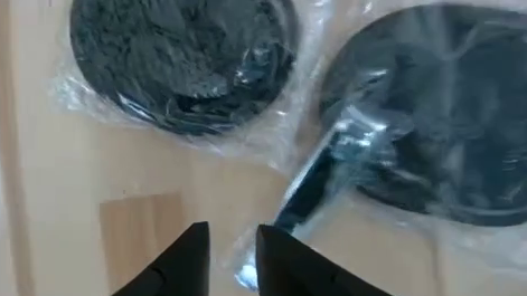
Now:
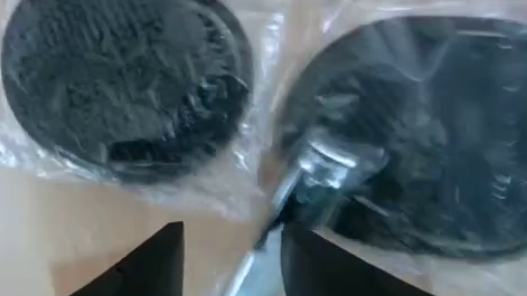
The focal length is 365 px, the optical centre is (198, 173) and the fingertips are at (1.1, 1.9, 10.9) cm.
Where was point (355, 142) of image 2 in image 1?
[386, 109]
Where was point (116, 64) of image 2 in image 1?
[176, 27]
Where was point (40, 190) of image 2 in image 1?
[100, 133]
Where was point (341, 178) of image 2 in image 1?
[370, 139]
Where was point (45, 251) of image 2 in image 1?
[97, 195]
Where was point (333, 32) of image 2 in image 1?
[374, 13]
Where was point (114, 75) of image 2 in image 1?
[173, 37]
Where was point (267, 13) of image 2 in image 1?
out of view
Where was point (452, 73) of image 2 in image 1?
[477, 57]
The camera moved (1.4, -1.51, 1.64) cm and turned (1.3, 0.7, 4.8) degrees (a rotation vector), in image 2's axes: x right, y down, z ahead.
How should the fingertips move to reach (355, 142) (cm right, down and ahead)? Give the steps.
In image 1: (386, 109)
Lens distortion: small
Corrected for the turn = (386, 109) rotated by (-1.3, -0.7, -4.8) degrees = (374, 103)
Disparity in y = 103 - 142 = -39 px
Pixels from centre = 103 - 173 = -70 px
Depth = (focal length * move down - pixels from centre * move ahead) / disparity = (365 * (-1.51) - (-70) * 1.64) / (-39) = (-551.15 - (-114.8)) / (-39) = -436.35 / (-39) = 11.2 cm
Right of the camera = (x - centre x) * depth / focal length = (355 - 198) * 11.2 / 365 = 4.8 cm
Down from the camera = (y - centre y) * depth / focal length = (142 - 173) * 11.2 / 365 = -1.0 cm
From the fingertips = (right, down, depth) - fingertips = (4.8, -1.0, 11.2) - (1.1, 1.9, 10.9) = (3.7, -2.9, 0.3) cm
If I closed now, would that point be between the fingertips? no
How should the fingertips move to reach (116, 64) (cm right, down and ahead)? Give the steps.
In image 1: (176, 27)
Lens distortion: small
Corrected for the turn = (176, 27) rotated by (-1.3, -0.7, -4.8) degrees = (160, 39)
Disparity in x = 160 - 116 = 44 px
Pixels from centre = 160 - 198 = -38 px
Depth = (focal length * move right - pixels from centre * move ahead) / disparity = (365 * 1.4 - (-38) * 1.64) / 44 = (511 - (-62.32)) / 44 = 573.32 / 44 = 13.0 cm
Right of the camera = (x - centre x) * depth / focal length = (116 - 198) * 13.0 / 365 = -2.9 cm
Down from the camera = (y - centre y) * depth / focal length = (64 - 173) * 13.0 / 365 = -3.9 cm
From the fingertips = (right, down, depth) - fingertips = (-2.9, -3.9, 13.0) - (1.1, 1.9, 10.9) = (-4.0, -5.8, 2.1) cm
If I closed now, would that point be between the fingertips? no
